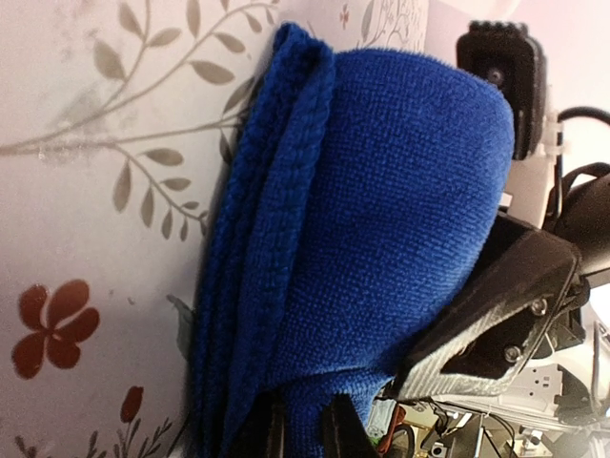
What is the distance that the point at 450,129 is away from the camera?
0.07 meters

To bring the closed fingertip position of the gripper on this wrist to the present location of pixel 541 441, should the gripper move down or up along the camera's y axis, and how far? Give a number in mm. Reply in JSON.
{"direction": "down", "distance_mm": 574}

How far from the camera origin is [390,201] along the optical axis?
0.226 feet

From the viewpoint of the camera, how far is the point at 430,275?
0.07 metres

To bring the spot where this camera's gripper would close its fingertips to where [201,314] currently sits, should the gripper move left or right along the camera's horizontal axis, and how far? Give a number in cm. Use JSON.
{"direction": "left", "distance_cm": 2.4}

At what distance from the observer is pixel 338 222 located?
0.234 feet

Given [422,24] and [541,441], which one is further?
[541,441]

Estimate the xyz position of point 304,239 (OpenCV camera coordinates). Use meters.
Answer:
(0.001, 0.003, 0.073)

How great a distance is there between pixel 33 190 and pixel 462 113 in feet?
0.27

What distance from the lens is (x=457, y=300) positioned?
0.08 metres

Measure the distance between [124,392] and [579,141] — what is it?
0.66 m

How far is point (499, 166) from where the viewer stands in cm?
7.0

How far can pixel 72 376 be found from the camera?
41 millimetres

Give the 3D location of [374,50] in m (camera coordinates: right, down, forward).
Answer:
(0.018, -0.042, 0.070)

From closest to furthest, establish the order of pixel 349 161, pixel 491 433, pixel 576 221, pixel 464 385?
pixel 349 161 → pixel 464 385 → pixel 576 221 → pixel 491 433

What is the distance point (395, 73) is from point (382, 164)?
2.2cm

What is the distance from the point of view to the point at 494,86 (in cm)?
10.5

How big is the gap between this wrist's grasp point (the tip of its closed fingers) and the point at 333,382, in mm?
26

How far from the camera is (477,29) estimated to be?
98mm

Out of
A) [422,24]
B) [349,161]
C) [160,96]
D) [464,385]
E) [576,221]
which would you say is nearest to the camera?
[160,96]

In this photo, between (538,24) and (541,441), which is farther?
(541,441)

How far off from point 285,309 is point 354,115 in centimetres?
4.6

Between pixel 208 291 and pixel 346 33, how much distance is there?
11.1 centimetres

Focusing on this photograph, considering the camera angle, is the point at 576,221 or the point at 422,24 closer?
the point at 576,221

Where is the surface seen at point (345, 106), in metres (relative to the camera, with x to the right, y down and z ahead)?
(0.010, -0.026, 0.070)

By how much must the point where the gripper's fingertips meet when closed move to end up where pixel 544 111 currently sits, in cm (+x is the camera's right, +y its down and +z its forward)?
(9.4, -9.6, 0.4)

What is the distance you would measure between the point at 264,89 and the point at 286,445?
8.7 cm
